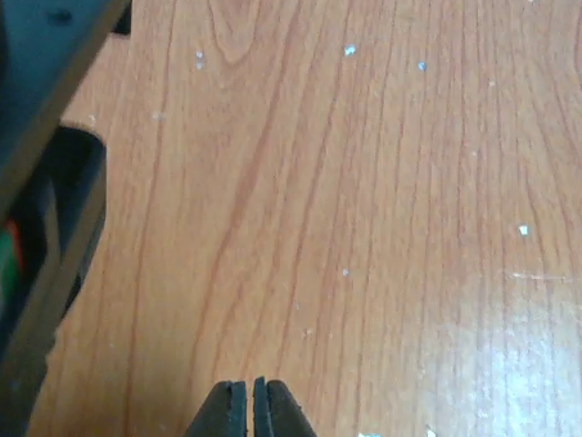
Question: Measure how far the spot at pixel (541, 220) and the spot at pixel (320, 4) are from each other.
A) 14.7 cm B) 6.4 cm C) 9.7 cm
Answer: C)

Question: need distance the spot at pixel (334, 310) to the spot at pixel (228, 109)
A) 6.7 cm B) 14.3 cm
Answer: A)

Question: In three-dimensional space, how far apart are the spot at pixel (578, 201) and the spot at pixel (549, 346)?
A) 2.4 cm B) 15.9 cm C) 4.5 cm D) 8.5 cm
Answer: C)

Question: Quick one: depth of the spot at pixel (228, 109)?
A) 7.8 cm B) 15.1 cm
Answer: B)

